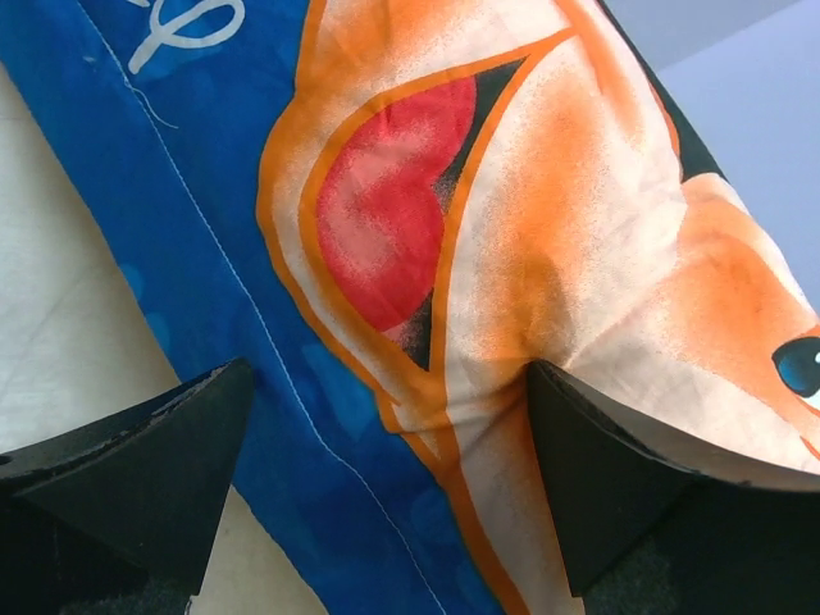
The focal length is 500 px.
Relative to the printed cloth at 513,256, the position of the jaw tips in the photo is lower.
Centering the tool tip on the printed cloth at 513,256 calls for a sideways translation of 3 cm right.
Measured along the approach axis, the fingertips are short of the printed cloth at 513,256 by 2 cm.
